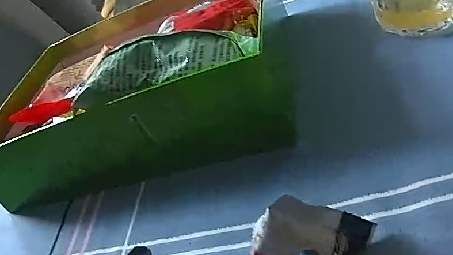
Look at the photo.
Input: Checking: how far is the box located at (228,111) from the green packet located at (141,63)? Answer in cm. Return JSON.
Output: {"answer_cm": 6.7}
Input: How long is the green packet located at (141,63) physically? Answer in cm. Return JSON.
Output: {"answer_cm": 10.5}
